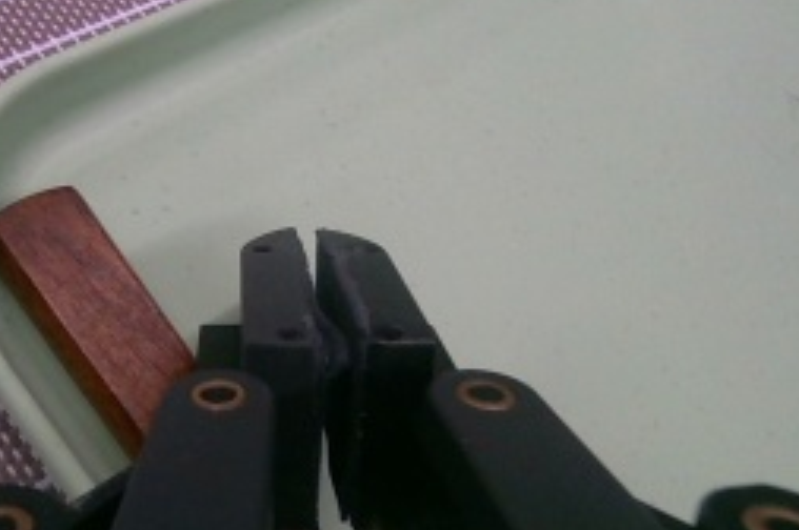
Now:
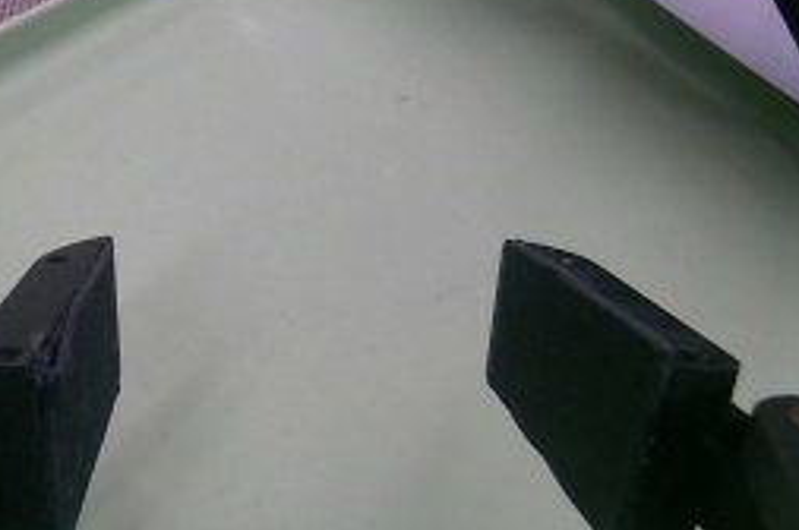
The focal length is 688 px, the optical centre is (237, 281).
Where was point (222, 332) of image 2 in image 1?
[594, 381]
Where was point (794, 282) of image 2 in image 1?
out of view
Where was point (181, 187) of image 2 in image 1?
[544, 176]
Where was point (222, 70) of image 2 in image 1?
[588, 27]
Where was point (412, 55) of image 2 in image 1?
out of view
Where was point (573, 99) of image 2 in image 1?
out of view
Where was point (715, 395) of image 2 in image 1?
on the gripper
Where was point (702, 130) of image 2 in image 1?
out of view
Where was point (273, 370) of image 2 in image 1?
[652, 443]
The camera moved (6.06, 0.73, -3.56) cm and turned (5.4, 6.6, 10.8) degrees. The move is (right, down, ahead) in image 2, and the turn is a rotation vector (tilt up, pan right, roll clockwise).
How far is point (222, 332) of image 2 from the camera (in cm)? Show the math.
Same point in image 1: (594, 381)
Lens distortion: small
Without the rotation = (594, 381) rotated by (-5.4, -6.6, -10.8) degrees = (521, 382)
Shift in x = 521 - 222 = 299 px
Pixels from centre = 521 - 237 = 284 px
Depth = (focal length * move right - pixels from centre * move ahead) / shift = (688 * 6.06 - 284 * (-3.56)) / 299 = (4169.28 - (-1011.04)) / 299 = 5180.32 / 299 = 17.3 cm
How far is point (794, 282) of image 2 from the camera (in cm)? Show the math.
Same point in image 1: out of view, so can't triangulate
Depth: about 26.2 cm
